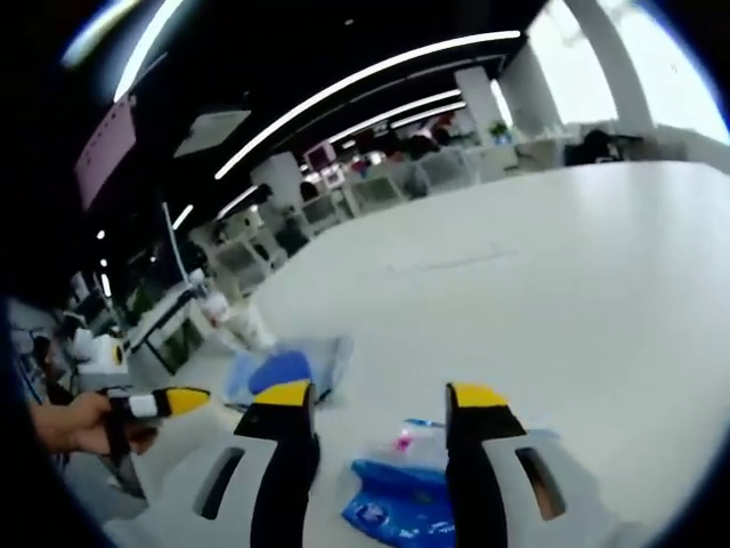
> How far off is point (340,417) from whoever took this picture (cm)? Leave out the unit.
21.3
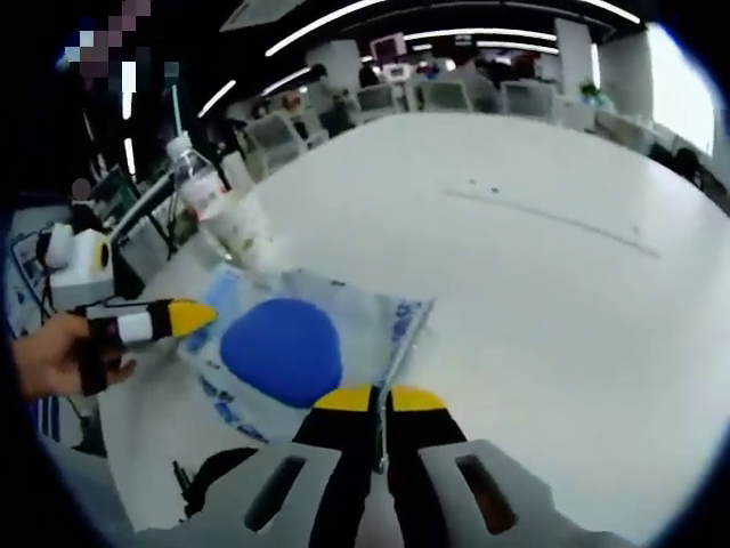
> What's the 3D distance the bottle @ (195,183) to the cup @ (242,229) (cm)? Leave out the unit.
9.7
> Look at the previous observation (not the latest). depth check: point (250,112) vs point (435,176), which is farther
point (250,112)
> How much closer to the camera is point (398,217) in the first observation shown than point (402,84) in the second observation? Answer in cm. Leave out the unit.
154.5
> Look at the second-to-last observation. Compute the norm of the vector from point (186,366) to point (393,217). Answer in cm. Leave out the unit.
80.2
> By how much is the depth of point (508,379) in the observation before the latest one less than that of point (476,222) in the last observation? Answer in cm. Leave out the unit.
4.4
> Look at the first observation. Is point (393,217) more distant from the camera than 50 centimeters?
Yes.
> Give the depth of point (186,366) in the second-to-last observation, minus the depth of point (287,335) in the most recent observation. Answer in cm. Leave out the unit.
28.5
